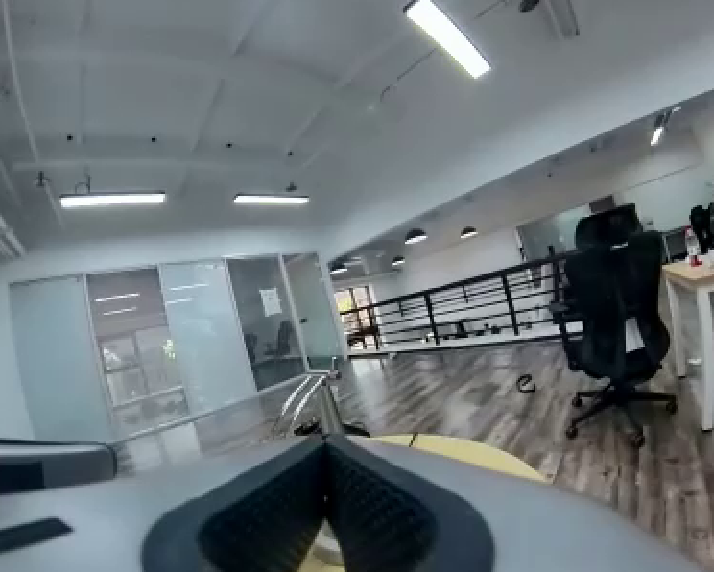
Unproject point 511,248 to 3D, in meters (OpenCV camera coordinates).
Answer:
(3.250, -0.788, 5.800)

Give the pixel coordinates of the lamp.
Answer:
[306, 392]

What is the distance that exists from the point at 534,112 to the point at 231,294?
5.056m

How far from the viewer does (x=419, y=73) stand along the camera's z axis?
3.231 meters

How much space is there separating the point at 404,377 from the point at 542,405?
191.1 centimetres

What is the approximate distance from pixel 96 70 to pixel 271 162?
279.9 cm

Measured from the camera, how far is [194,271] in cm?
420.7

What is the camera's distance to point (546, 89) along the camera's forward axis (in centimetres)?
280.8

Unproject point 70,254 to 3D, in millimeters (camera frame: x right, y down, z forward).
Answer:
(-4007, -484, 2935)

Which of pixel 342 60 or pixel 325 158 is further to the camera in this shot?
pixel 325 158

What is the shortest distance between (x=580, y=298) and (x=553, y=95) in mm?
3000

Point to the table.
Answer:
[484,461]

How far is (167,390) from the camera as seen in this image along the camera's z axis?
353.2cm

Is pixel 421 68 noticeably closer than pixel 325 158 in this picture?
Yes

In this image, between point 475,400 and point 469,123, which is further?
point 469,123

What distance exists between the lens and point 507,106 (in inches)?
124.66

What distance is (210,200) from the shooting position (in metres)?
4.578

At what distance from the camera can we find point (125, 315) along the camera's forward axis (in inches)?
132.76

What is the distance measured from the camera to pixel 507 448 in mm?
1512
